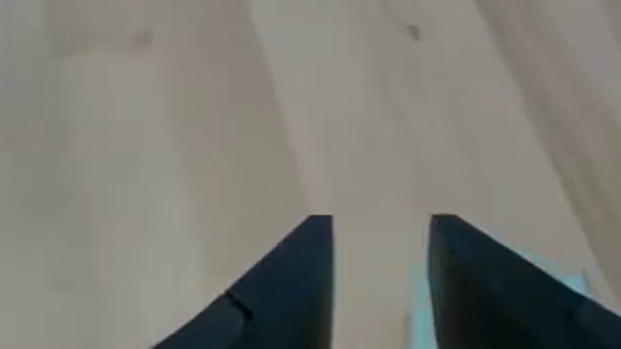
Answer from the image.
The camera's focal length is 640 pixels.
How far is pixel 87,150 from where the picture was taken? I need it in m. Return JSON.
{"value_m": 0.280}

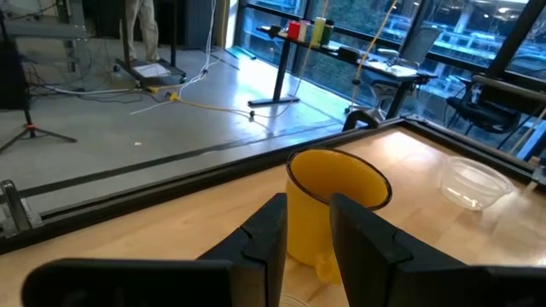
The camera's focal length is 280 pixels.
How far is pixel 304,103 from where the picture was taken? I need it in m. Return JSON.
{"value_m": 3.146}

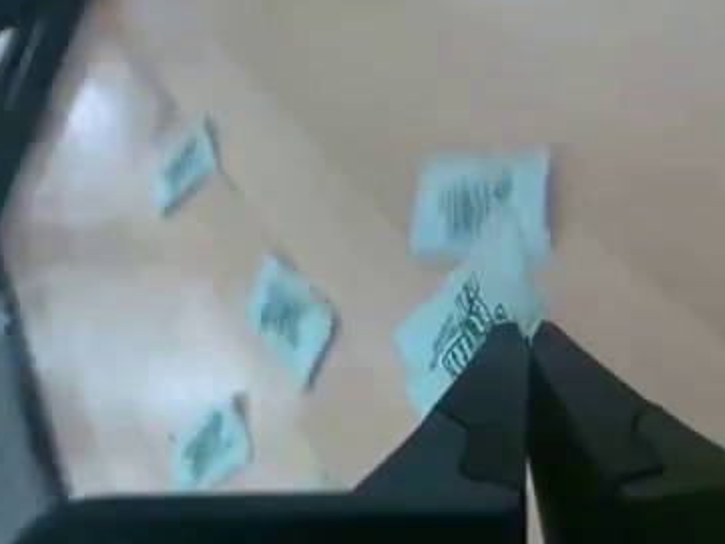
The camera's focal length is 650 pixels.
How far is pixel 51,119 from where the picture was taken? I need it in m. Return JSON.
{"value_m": 0.562}

